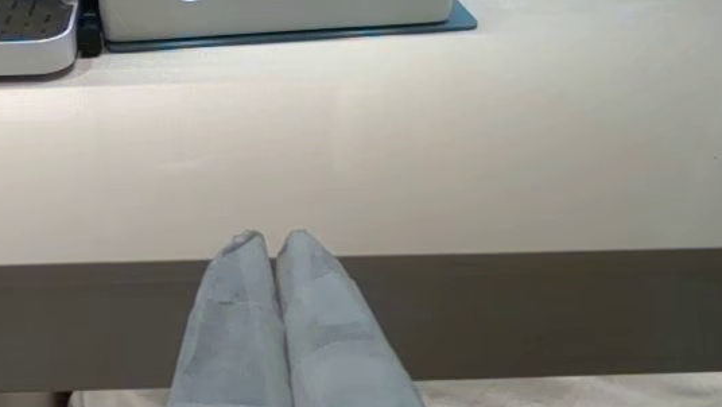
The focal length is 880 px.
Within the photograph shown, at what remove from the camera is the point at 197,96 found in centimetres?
62.6

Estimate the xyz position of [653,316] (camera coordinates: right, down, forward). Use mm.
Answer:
(165, 67, 542)

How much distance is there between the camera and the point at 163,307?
480mm

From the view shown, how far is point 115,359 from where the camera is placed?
0.497 m

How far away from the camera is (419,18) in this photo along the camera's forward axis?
744 millimetres

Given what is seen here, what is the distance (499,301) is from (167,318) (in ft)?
0.619

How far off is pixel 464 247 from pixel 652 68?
11.51 inches

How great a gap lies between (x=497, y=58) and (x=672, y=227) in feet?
0.757

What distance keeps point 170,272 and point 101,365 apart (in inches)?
3.32

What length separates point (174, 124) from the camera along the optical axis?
1.936ft

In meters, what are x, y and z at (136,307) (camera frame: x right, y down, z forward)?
(-0.127, 0.058, 0.478)

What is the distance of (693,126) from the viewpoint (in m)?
0.639

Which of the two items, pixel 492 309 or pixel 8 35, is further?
pixel 8 35

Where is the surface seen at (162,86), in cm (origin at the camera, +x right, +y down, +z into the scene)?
(-14.6, -8.5, 63.5)

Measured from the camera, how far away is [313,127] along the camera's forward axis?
600 mm

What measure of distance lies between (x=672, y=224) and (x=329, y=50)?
29.3 centimetres

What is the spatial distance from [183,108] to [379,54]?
172mm

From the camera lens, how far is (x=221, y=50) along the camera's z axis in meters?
0.694

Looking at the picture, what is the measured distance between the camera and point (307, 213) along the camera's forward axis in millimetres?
514
